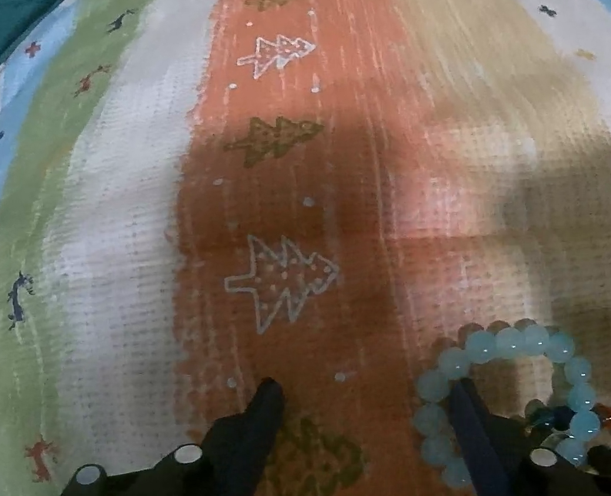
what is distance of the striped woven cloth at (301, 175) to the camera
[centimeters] 14.1 cm from the camera.
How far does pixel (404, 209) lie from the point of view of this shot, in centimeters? Maybe 13.1 cm.
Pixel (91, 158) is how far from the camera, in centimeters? That's 16.8 cm.
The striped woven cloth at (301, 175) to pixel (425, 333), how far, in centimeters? ~7.5 cm
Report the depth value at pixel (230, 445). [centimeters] Close to 7.9 cm.
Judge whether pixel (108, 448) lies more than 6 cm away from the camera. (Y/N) Y.
